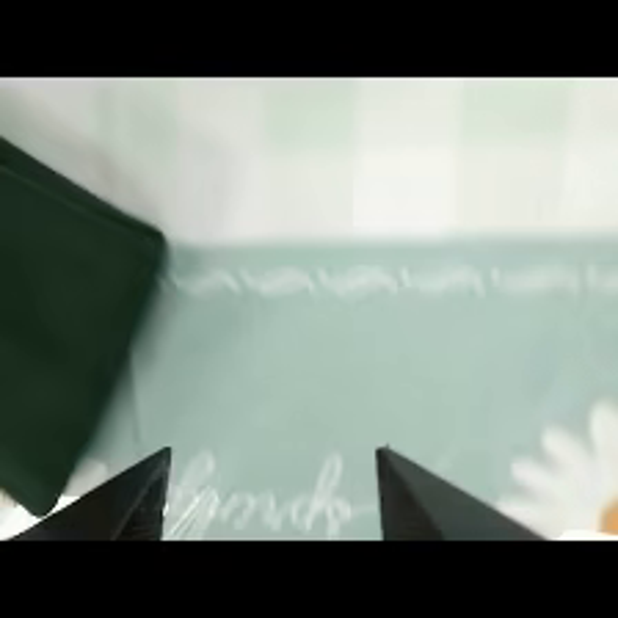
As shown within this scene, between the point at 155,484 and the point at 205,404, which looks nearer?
the point at 155,484

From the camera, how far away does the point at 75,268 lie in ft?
0.98

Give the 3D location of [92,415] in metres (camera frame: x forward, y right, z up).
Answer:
(0.318, -0.088, -0.036)

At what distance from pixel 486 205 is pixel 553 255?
3.2 centimetres

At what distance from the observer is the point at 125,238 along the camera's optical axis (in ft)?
0.95

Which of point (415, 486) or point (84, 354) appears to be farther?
point (84, 354)

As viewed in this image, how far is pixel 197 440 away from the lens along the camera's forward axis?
1.022 feet

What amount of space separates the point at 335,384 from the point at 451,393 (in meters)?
0.05

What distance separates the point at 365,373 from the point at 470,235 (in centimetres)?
7.2

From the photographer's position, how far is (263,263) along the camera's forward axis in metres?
0.28

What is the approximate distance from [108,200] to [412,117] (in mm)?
140

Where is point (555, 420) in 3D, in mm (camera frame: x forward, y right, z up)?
(257, 116, -31)

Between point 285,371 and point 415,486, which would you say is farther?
point 285,371

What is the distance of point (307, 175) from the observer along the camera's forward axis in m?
0.27

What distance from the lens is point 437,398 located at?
0.27 m

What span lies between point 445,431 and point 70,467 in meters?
0.19

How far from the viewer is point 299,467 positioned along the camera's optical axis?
0.976 feet

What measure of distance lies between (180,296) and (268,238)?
0.168ft

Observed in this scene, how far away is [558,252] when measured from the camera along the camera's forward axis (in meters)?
0.24

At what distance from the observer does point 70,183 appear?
0.29 metres

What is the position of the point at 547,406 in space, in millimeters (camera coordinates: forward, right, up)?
(256, 113, -26)
